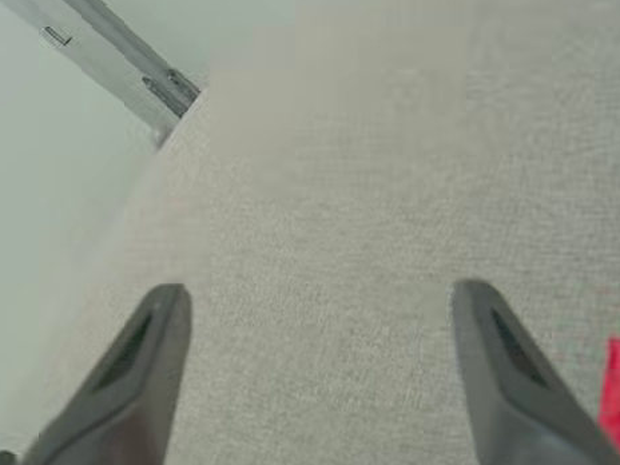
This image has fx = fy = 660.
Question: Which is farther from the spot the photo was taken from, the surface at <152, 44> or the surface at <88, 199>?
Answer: the surface at <152, 44>

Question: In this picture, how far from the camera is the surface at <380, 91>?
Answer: 38.0 cm

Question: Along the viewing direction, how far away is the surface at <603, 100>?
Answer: 26.7 cm

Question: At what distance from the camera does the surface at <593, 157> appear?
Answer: 25.3 cm

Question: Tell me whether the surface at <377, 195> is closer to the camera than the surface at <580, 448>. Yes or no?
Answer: no

